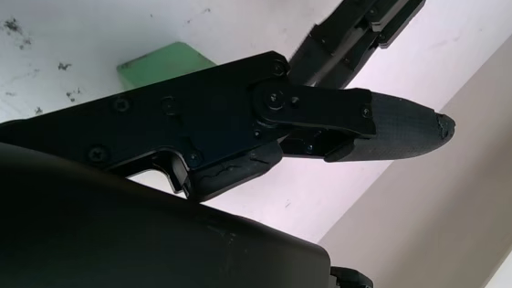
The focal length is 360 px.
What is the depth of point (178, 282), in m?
0.06
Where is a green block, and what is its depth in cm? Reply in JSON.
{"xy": [175, 59], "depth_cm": 23.1}
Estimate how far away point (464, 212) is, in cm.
86.0
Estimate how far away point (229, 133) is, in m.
0.09
